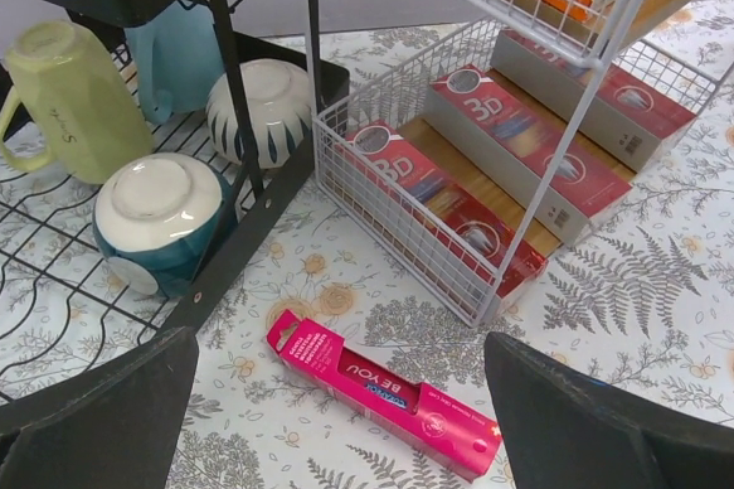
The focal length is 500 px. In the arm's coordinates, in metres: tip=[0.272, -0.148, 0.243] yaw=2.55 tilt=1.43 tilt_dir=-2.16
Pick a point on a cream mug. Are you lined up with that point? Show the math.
Cream mug: pixel (69, 86)
Spot straight below the gripper: (331, 479)
Gap right in the picture ≈ -0.201 m
Gap up in the picture ≈ 0.248 m
Picture right, in the arm's axes = (cos(yaw), sin(yaw)) = (cos(2.55), sin(2.55)) = (-0.830, 0.558)
Picture up, in the arm's axes = (-sin(yaw), cos(yaw)) = (-0.558, -0.830)
Move = gap right × picture right + gap up × picture up = -0.201 × (-0.830, 0.558) + 0.248 × (-0.558, -0.830) = (0.028, -0.318) m
Goal = tip + move = (0.272, -0.148) + (0.028, -0.318) = (0.300, -0.466) m
Distance to move = √(0.028² + (-0.318)²) = 0.319 m
Lined up (within 0.02 m)? 0.319 ≥ 0.02, so no
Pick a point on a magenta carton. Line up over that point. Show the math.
Magenta carton: pixel (436, 424)
Spot straight below the gripper: (331, 479)
Gap right in the picture ≈ 0.068 m
Gap up in the picture ≈ 0.029 m
Picture right, in the arm's axes = (cos(yaw), sin(yaw)) = (cos(2.55), sin(2.55)) = (-0.830, 0.558)
Picture up, in the arm's axes = (-sin(yaw), cos(yaw)) = (-0.558, -0.830)
Move = gap right × picture right + gap up × picture up = 0.068 × (-0.830, 0.558) + 0.029 × (-0.558, -0.830) = (-0.073, 0.014) m
Goal = tip + move = (0.272, -0.148) + (-0.073, 0.014) = (0.199, -0.134) m
Distance to move = √((-0.073)² + 0.014²) = 0.074 m
Already lined up (within 0.02 m)? 0.074 ≥ 0.02, so no
